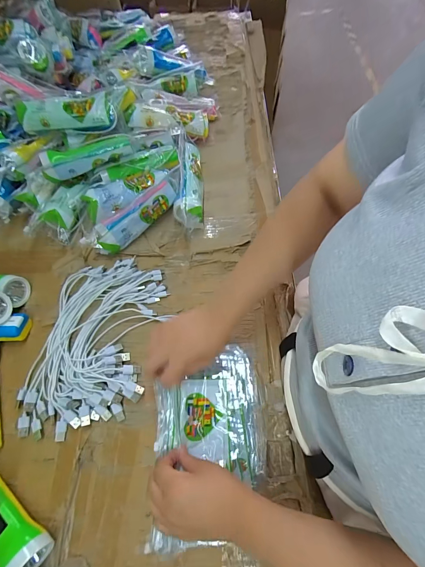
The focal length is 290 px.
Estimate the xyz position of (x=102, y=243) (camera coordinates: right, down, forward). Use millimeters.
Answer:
(-194, -68, 517)

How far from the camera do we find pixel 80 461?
39.6 cm

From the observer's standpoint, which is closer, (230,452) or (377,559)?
(377,559)

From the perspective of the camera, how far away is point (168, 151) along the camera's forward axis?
606 mm

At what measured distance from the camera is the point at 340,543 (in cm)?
23.9

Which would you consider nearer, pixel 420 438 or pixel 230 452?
pixel 420 438

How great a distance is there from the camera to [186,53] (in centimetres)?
79.1

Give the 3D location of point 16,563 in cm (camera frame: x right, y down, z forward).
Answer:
(-21.6, 31.0, 30.8)

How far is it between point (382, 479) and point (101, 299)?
467 millimetres

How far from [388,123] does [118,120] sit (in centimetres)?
51.6

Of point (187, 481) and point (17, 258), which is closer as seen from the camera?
point (187, 481)

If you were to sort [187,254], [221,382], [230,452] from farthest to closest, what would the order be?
1. [187,254]
2. [221,382]
3. [230,452]

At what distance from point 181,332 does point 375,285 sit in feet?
0.83

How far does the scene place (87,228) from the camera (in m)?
0.58

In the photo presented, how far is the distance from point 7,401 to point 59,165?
409 mm

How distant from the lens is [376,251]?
172mm

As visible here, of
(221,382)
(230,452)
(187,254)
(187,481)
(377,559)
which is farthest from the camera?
(187,254)

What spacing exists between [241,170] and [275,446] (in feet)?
1.78

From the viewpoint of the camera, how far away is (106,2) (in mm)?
966

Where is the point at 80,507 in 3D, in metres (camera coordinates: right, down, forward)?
(-0.176, 0.299, 0.374)

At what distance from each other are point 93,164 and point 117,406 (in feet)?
1.43

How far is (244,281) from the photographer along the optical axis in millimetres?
380

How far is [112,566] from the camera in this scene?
34.1 cm
